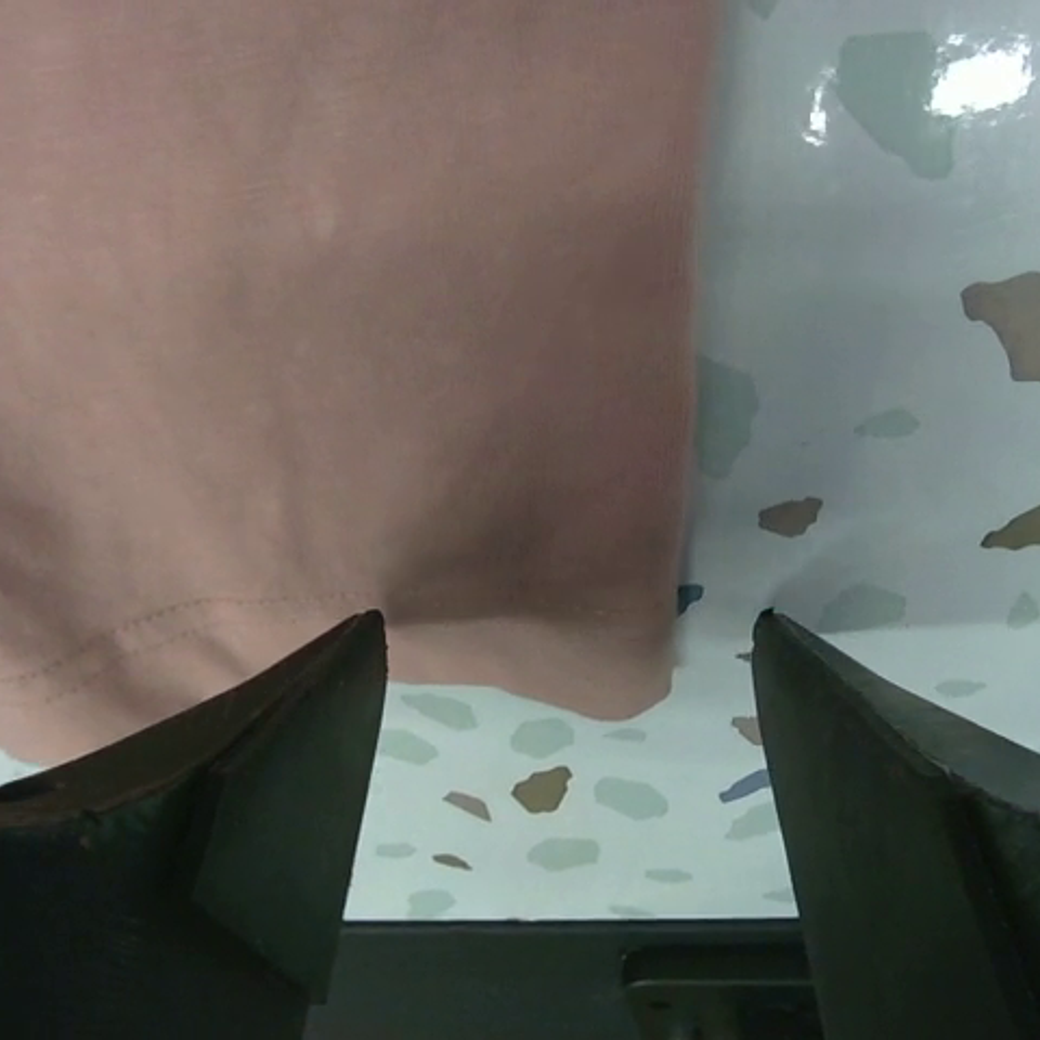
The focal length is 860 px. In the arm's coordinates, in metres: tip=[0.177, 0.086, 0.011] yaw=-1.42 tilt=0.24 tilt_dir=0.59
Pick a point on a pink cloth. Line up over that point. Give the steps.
Pink cloth: at (278, 308)
Where the gripper would land: (571, 617)
Offset right in the image ≈ -0.042 m
Offset up in the image ≈ 0.057 m
Image right, in the arm's axes = (cos(yaw), sin(yaw)) = (cos(-1.42), sin(-1.42)) = (0.150, -0.989)
Image up, in the arm's axes = (-sin(yaw), cos(yaw)) = (0.989, 0.150)
Move = offset right × image right + offset up × image up = -0.042 × (0.150, -0.989) + 0.057 × (0.989, 0.150) = (0.050, 0.050) m
Goal = tip + move = (0.177, 0.086) + (0.050, 0.050) = (0.227, 0.136) m
Length of the move = √(0.050² + 0.050²) = 0.071 m
Lined up before the move (within 0.02 m)? 0.071 ≥ 0.02, so no
